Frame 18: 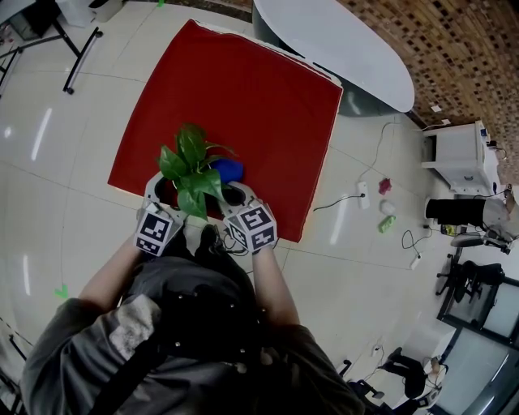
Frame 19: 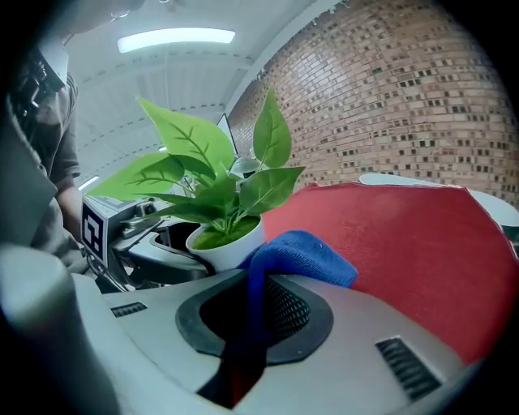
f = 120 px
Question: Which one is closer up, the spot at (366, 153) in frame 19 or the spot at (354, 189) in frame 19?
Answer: the spot at (354, 189) in frame 19

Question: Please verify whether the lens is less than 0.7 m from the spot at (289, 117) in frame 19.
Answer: no

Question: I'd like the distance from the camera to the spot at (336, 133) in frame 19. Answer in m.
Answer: 1.156 m

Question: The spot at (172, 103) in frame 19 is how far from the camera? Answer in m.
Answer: 2.171 m

